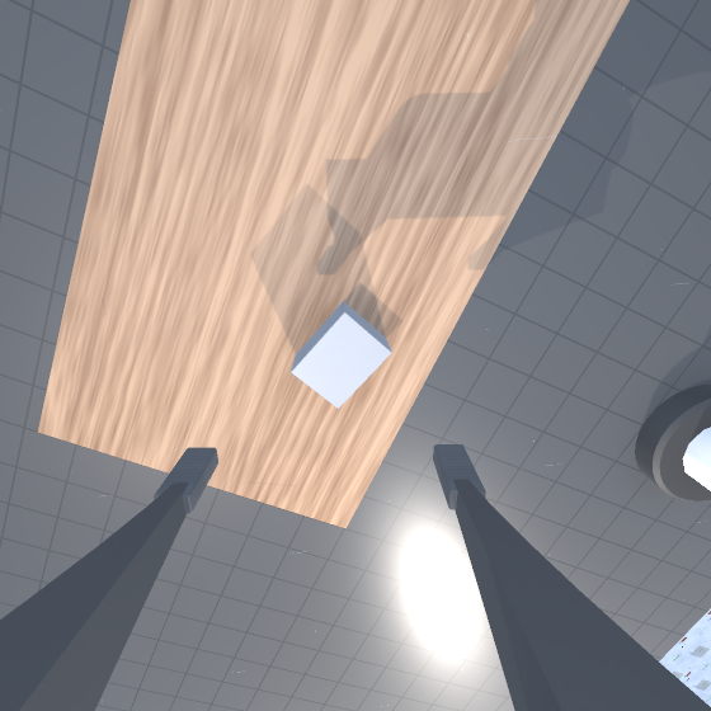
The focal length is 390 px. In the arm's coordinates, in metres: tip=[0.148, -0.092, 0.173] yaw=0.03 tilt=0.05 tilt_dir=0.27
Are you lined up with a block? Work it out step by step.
Block: pixel (340, 356)
Spot straight below the gripper: (328, 359)
Gap right in the picture: about 0.007 m
Gap up in the picture: about 0.002 m
Picture right, in the arm's axes = (cos(yaw), sin(yaw)) = (cos(0.03), sin(0.03)) = (1.000, 0.030)
Picture up, in the arm's axes = (-sin(yaw), cos(yaw)) = (-0.030, 1.000)
Move = gap right * picture right + gap up * picture up = 0.007 * (1.000, 0.030) + 0.002 * (-0.030, 1.000) = (0.007, 0.002) m
Target = tip + move = (0.148, -0.092) + (0.007, 0.002) = (0.155, -0.090) m
Distance to move = sqrt(0.007^2 + 0.002^2) = 0.007 m
Lined up (within 0.02 m)? 0.007 < 0.02, so yes
